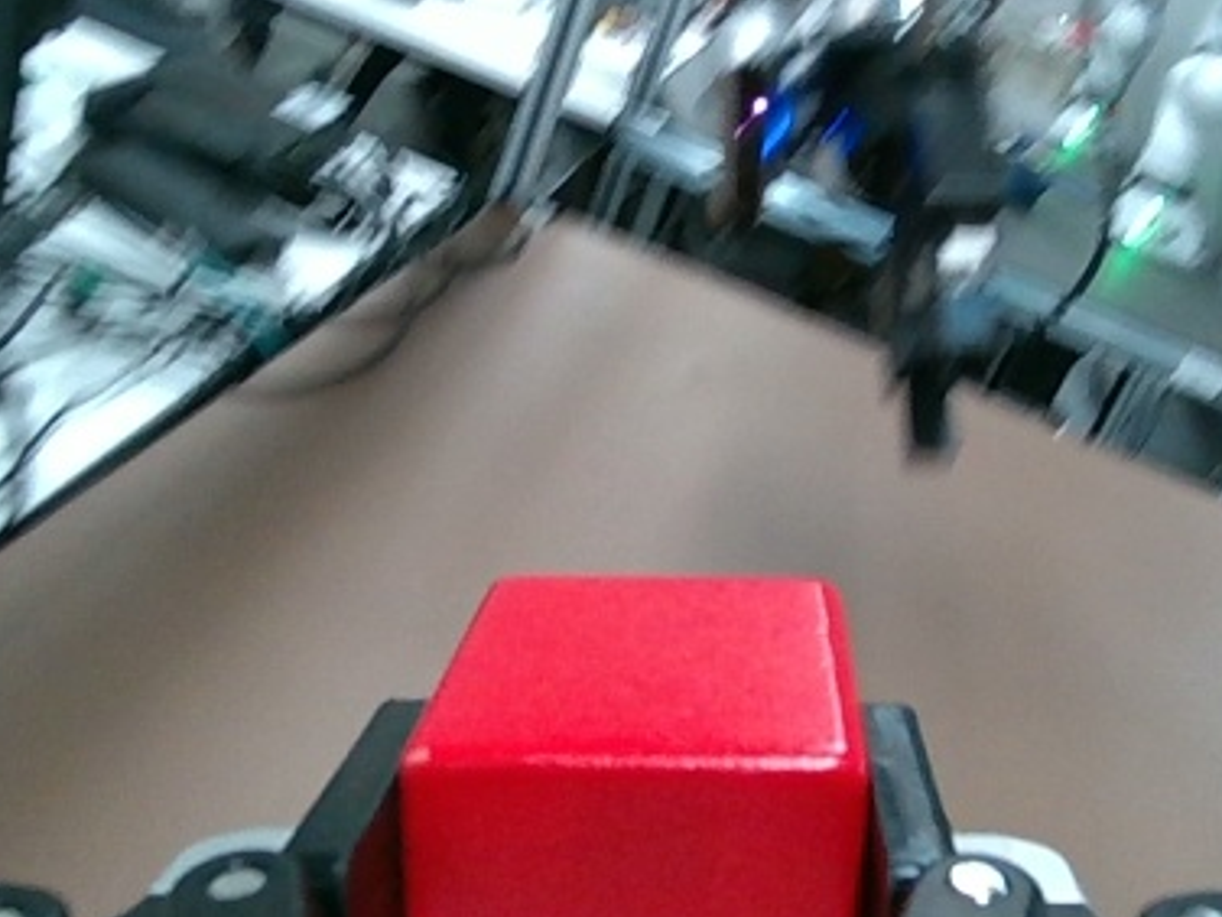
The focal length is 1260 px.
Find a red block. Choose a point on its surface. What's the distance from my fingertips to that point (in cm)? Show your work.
Where the fingertips would meet: pixel (642, 770), depth ≈ 16.4 cm
Red block: pixel (635, 775), depth ≈ 13.0 cm
Forward = object depth − fingertip depth = 13.0 − 16.4 = -3.4 cm
Right of the fingertips ≈ 0.1 cm
Down from the fingertips ≈ -1.2 cm
Total distance = √(forward² + right² + down²) = √((-3.4)² + 0.1² + (-1.2)²) = 3.6 cm
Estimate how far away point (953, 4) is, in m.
0.61
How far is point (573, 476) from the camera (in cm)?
95.7
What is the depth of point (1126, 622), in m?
1.07
